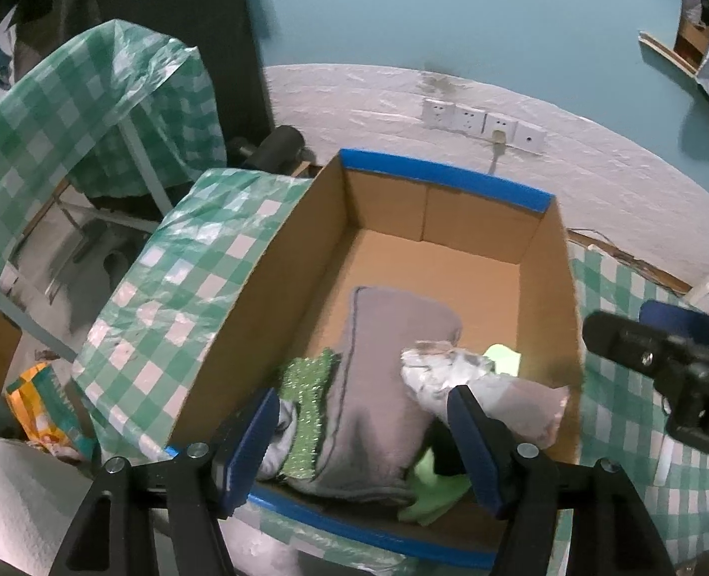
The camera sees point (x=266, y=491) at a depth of 0.139 metres.
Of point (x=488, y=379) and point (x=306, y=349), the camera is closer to point (x=488, y=379).
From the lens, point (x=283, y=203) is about 0.412 metres away.
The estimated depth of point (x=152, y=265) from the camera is 0.363 metres.
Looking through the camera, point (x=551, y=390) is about 0.147 metres away.
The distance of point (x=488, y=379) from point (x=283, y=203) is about 0.350 metres.
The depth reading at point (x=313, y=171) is 1.048 metres.
